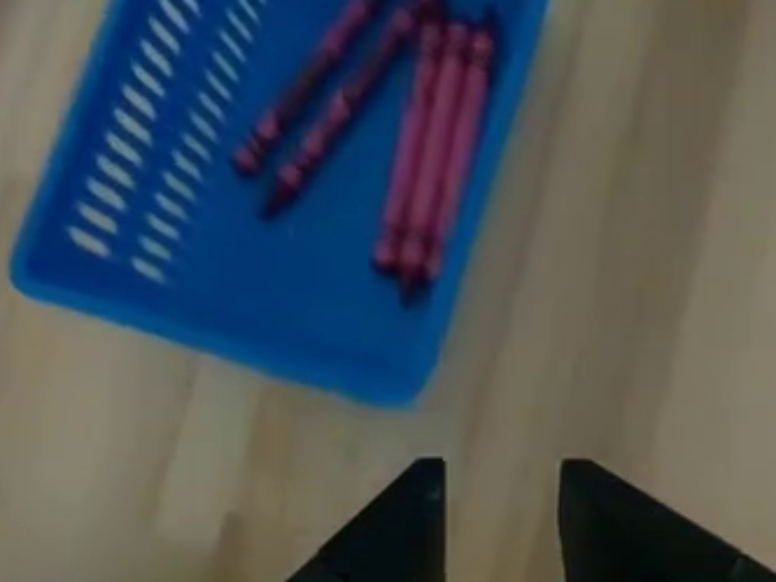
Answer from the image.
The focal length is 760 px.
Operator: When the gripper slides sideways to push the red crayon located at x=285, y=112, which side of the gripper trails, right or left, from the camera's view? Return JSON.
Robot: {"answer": "right"}
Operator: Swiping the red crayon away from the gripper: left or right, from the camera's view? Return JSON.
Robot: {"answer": "left"}
